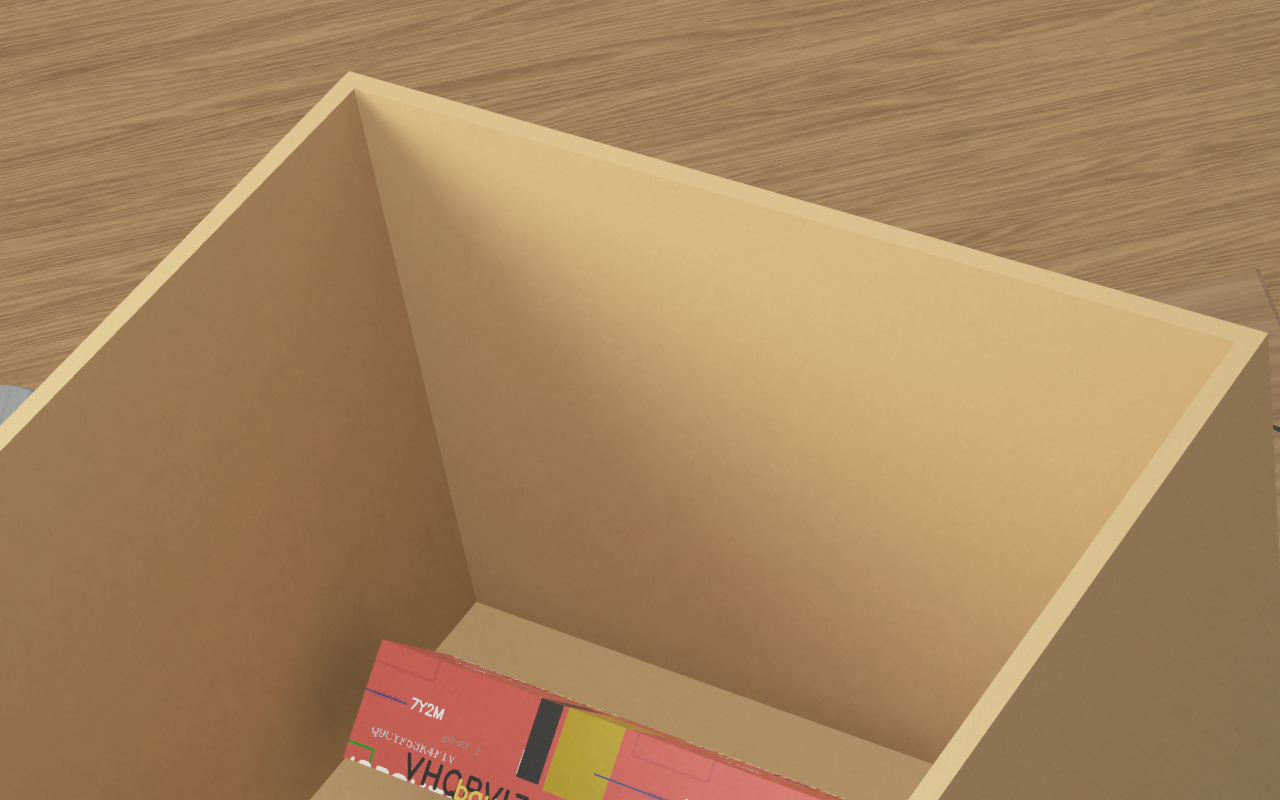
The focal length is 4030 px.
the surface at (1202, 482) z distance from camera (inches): 41
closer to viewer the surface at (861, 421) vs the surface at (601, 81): surface at (861, 421)
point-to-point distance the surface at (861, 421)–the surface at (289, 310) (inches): 7
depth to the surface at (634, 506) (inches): 49
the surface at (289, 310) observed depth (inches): 47
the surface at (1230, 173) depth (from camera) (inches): 108
